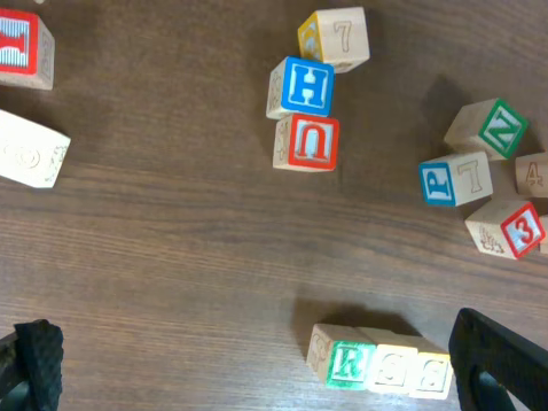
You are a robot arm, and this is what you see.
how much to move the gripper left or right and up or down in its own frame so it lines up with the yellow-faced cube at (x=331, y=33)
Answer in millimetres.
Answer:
51 millimeters right, then 68 millimeters up.
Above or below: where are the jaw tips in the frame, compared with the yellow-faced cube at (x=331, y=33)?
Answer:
Below.
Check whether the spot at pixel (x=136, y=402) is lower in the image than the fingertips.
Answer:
Yes.
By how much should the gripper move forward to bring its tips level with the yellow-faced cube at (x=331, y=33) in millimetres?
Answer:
167 millimeters.
